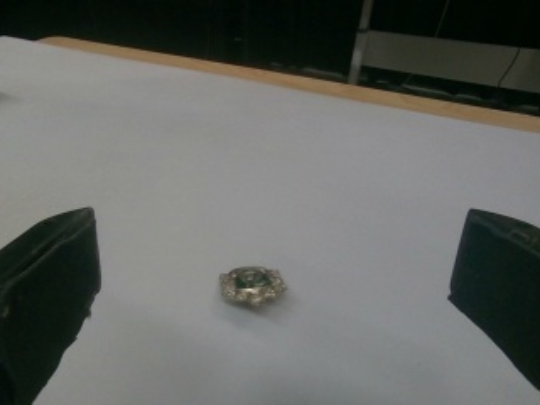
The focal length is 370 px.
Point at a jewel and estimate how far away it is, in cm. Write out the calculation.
Position in the image: (253, 286)
Endpoints: (220, 286), (286, 286)
Span in the image = 286 - 220 = 66 px
Physical span: about 3.5 cm
Distance from the camera = focal length * physical span / span in the image = 370 * 3.5 / 66 = 19.6 cm
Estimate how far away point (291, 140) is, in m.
0.33
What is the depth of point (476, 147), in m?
0.32
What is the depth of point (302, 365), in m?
0.17
